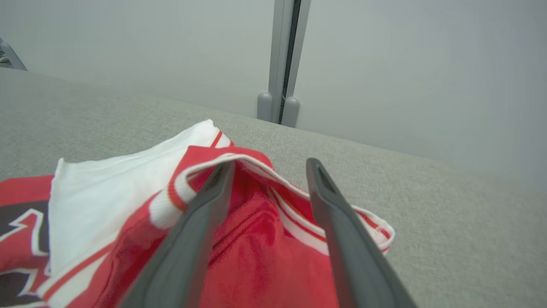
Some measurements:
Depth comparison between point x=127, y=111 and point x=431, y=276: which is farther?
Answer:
point x=127, y=111
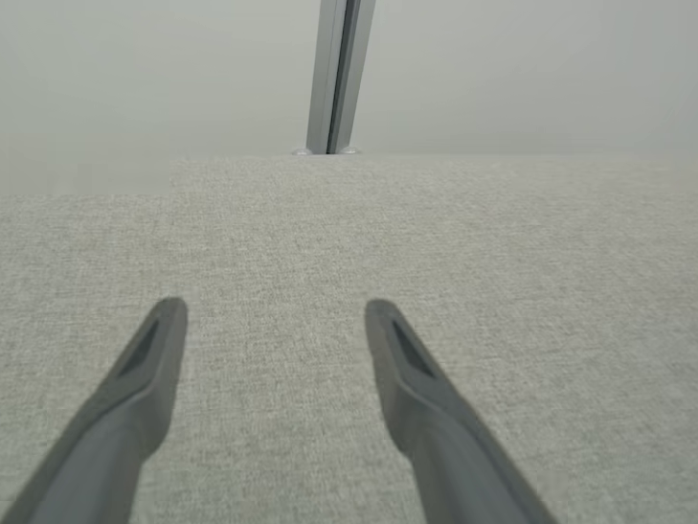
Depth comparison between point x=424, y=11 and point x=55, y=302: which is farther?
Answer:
point x=424, y=11
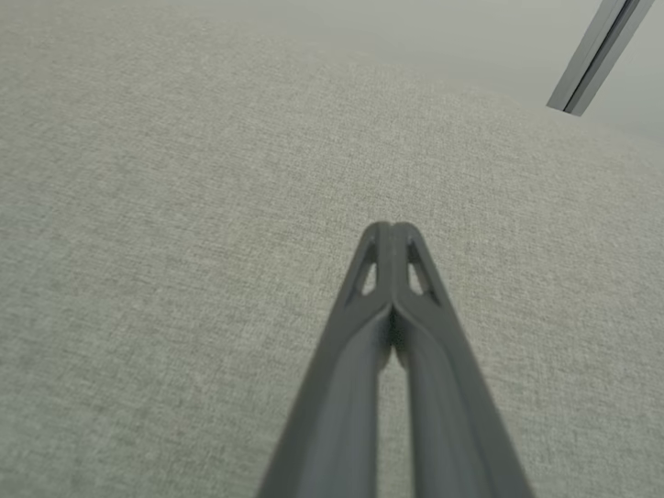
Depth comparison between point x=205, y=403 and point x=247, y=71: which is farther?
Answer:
point x=247, y=71
